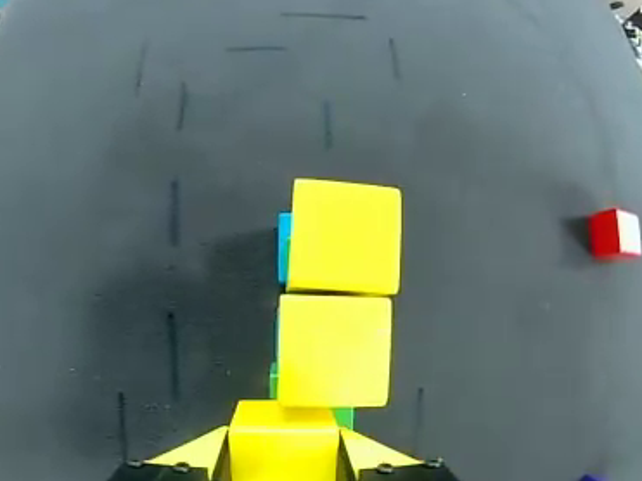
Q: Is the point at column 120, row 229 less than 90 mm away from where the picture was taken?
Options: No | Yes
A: No
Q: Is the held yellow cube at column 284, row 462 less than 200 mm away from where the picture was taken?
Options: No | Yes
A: Yes
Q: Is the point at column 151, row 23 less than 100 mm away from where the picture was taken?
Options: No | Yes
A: No
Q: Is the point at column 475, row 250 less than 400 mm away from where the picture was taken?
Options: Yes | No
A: Yes
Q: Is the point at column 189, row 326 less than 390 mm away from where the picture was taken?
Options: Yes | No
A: Yes
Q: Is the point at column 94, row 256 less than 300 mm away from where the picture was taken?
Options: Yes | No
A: Yes
